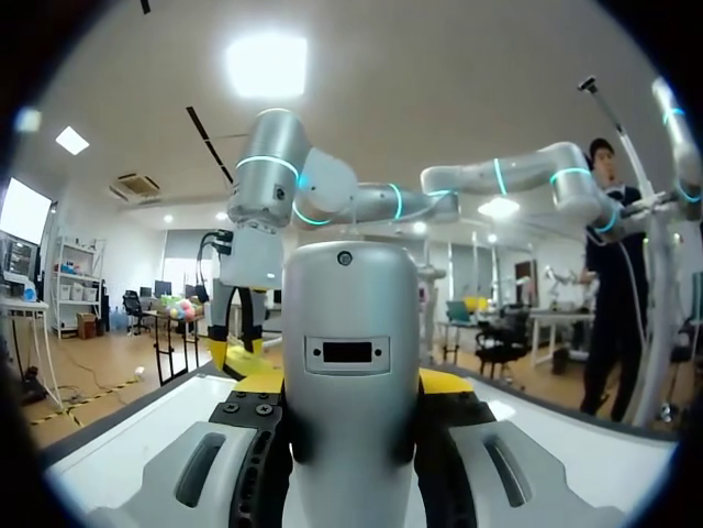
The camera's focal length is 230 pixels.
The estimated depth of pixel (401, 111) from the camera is 6 feet.
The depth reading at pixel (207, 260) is 14 feet.
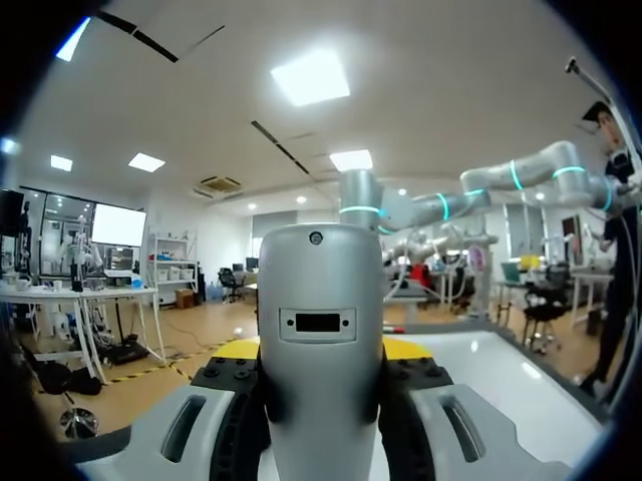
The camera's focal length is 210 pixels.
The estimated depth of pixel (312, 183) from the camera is 14 feet.
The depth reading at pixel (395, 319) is 10 feet.
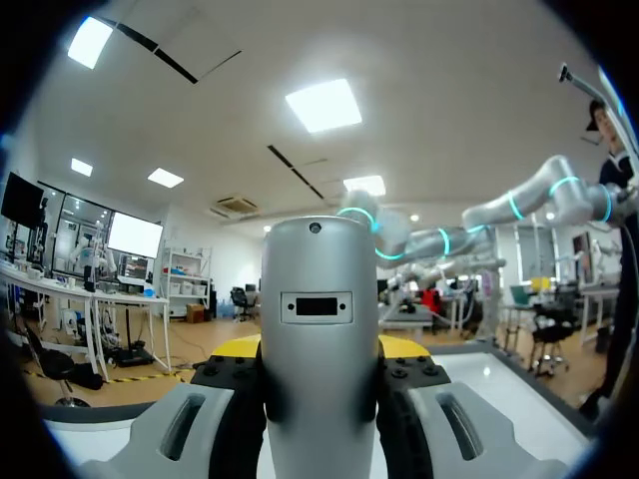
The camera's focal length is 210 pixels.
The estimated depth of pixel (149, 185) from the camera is 10 feet.
